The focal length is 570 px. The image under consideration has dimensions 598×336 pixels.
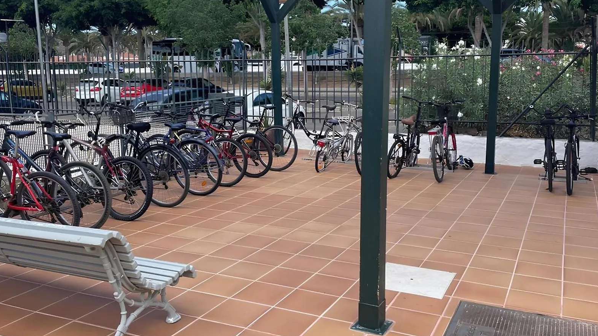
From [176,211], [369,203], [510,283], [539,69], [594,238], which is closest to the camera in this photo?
[369,203]

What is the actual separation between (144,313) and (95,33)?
49506 mm

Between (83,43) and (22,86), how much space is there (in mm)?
42632

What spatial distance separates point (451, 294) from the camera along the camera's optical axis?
388 centimetres

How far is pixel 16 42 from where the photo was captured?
104 ft

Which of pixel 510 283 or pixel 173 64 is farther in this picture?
pixel 173 64

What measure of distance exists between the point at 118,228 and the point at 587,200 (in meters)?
5.28

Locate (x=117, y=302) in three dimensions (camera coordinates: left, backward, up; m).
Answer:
(1.18, -3.79, -0.88)

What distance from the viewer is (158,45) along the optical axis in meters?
45.4

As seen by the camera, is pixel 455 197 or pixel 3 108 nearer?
pixel 455 197

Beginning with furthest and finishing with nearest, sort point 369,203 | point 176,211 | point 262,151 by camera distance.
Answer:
1. point 262,151
2. point 176,211
3. point 369,203

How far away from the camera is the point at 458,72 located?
1007 centimetres

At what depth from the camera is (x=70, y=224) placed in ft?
17.5

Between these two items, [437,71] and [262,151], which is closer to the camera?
[262,151]

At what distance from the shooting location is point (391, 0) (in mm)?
3102

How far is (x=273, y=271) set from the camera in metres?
4.35

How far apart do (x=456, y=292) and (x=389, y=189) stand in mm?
3496

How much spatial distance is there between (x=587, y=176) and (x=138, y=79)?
25.1 feet

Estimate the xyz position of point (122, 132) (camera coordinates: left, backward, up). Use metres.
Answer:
(2.18, -7.18, 0.44)

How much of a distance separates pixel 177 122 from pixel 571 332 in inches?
216

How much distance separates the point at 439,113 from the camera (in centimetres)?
848

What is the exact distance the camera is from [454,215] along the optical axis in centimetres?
603

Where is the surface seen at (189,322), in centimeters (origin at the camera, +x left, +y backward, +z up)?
(65, -348, -93)
